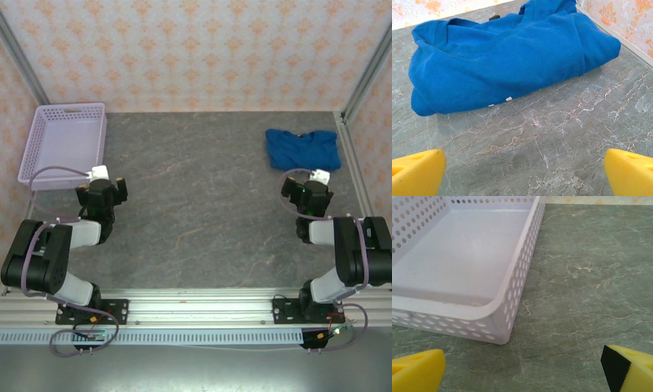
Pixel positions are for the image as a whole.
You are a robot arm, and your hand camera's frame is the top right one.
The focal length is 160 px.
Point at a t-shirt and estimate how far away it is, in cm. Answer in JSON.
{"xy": [502, 57], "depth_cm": 17.4}
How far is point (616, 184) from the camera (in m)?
0.08
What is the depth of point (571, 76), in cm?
19.4
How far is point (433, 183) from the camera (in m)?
0.08
